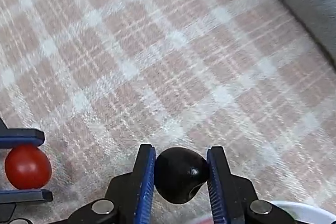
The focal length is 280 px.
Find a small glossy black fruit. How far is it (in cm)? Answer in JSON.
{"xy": [180, 174], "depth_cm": 11.7}
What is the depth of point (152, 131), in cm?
17.2
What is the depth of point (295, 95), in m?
0.181
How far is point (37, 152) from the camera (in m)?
0.126
